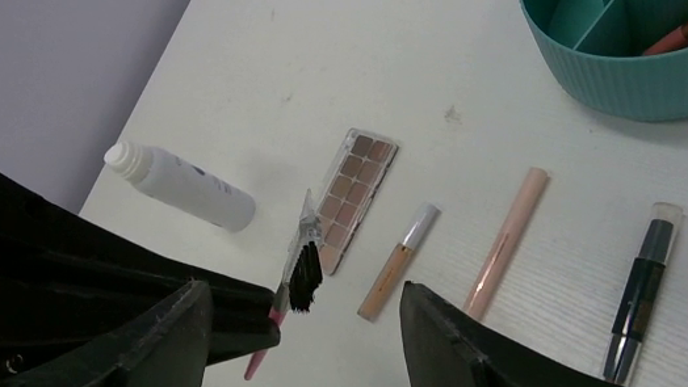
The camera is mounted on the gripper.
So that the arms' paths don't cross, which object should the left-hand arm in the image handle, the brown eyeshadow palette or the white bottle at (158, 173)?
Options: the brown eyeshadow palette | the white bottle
the white bottle
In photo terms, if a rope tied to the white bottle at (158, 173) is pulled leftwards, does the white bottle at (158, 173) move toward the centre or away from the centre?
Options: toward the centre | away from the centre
away from the centre
